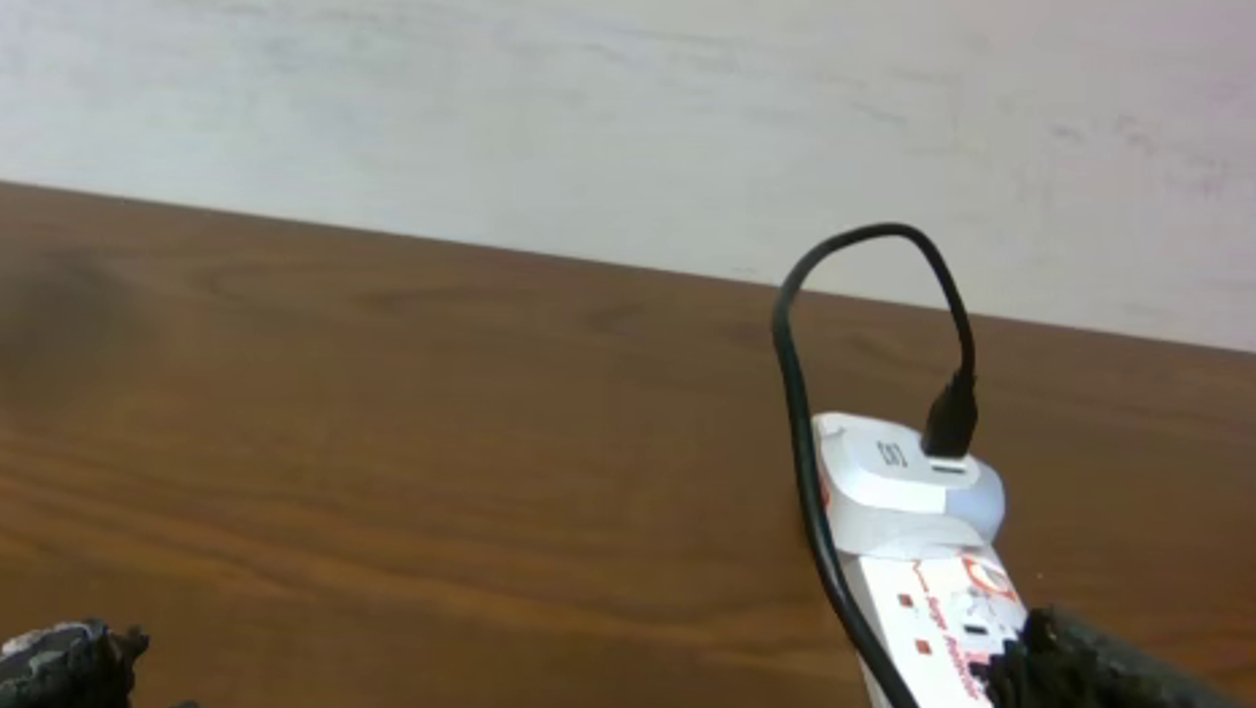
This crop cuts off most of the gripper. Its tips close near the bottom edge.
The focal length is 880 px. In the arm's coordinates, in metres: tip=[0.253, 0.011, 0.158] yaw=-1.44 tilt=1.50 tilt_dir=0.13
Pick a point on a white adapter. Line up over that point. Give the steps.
White adapter: at (914, 506)
Where the gripper would land: below the image
Gap right in the image ≈ 0.147 m
Gap up in the image ≈ 0.204 m
Image right, in the arm's axes = (cos(yaw), sin(yaw)) = (cos(-1.44), sin(-1.44)) = (0.130, -0.991)
Image up, in the arm's axes = (-sin(yaw), cos(yaw)) = (0.991, 0.130)
Move = gap right · image right + gap up · image up = 0.147 · (0.130, -0.991) + 0.204 · (0.991, 0.130) = (0.221, -0.119) m
New position = tip + move = (0.253, 0.011) + (0.221, -0.119) = (0.474, -0.108) m
Length of the move = √(0.221² + (-0.119)²) = 0.251 m
Lined up before the move (within 0.02 m)? 0.251 ≥ 0.02, so no
